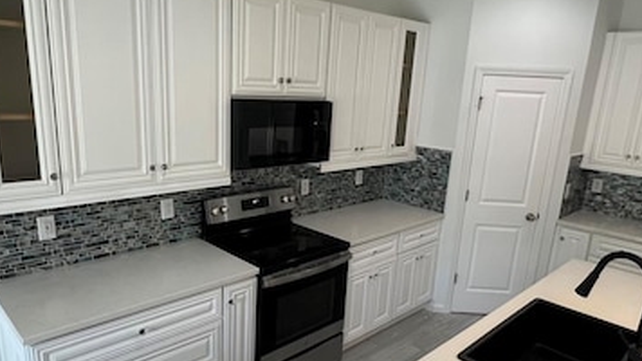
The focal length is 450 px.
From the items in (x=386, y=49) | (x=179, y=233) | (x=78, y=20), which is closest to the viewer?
(x=78, y=20)

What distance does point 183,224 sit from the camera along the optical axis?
260 centimetres

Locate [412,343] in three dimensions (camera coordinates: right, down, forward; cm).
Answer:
(67, 123, 329)

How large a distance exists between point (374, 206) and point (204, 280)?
196 centimetres

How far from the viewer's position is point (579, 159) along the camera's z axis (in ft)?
12.0

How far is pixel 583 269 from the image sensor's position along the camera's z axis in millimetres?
2392

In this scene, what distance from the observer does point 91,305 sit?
1.83 meters

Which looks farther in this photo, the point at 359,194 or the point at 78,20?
the point at 359,194

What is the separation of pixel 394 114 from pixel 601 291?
1.85 metres

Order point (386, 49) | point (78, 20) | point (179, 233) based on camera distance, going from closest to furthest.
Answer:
point (78, 20) → point (179, 233) → point (386, 49)

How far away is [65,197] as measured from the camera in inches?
75.4

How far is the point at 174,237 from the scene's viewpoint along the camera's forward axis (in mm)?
2570

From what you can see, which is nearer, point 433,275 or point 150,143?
point 150,143

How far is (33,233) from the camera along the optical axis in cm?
206

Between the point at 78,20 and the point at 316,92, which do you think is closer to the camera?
the point at 78,20

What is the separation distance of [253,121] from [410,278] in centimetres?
182

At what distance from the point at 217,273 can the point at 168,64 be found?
1.04 m

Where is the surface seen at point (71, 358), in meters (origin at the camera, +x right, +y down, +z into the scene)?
(-1.01, 0.72, 1.73)

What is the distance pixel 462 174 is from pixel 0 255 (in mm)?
3042

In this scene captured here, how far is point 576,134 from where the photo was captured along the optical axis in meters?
3.48

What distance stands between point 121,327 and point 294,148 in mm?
1409

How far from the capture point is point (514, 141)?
11.4ft

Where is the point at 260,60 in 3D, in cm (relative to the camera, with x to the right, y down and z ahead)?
(-34, -65, 250)
